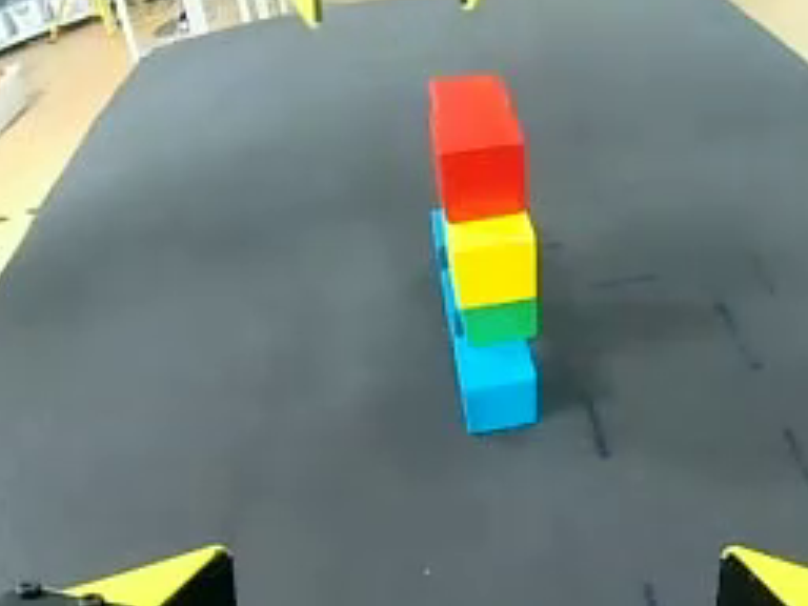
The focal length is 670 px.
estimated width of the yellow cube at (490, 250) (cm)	2.9
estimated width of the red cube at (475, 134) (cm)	3.0
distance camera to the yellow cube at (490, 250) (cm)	23.4
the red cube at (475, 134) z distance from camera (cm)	22.6
